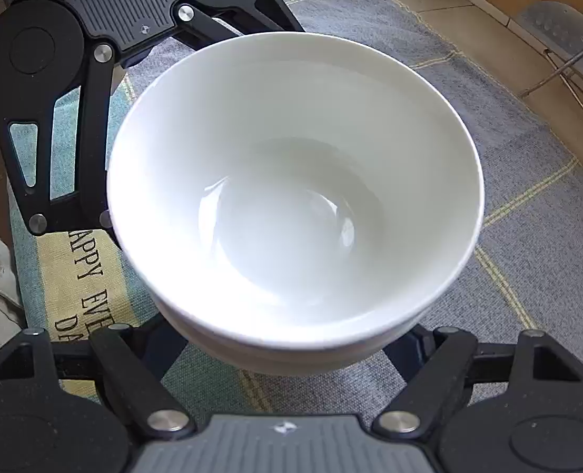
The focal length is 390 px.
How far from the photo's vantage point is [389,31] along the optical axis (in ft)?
1.12

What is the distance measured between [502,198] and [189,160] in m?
0.23

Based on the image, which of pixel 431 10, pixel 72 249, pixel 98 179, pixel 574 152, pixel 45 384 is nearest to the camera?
pixel 45 384

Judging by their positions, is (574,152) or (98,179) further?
(574,152)

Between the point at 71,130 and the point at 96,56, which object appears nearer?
the point at 96,56

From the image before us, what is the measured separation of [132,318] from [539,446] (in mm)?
200

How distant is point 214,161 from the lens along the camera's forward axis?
12.9cm

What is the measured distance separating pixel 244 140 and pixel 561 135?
1.036 feet

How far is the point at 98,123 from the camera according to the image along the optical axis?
0.12m

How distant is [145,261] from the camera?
8.2 cm

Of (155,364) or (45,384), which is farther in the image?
(155,364)

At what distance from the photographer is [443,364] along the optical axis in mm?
78

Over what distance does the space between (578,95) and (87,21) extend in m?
0.46

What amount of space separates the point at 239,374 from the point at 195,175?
0.366ft

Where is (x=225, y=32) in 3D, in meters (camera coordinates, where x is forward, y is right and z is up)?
(0.146, -0.027, 0.085)

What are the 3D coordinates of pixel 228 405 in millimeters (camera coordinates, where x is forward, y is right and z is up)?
(182, -31, -85)

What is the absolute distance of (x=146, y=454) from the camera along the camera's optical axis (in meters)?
0.05

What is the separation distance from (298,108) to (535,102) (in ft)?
1.01

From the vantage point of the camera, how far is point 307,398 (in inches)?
7.29

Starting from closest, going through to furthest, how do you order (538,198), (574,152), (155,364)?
(155,364), (538,198), (574,152)

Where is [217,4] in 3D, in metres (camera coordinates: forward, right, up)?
(0.140, -0.030, 0.096)

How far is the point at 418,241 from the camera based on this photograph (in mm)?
112

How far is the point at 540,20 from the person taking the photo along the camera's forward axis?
269mm
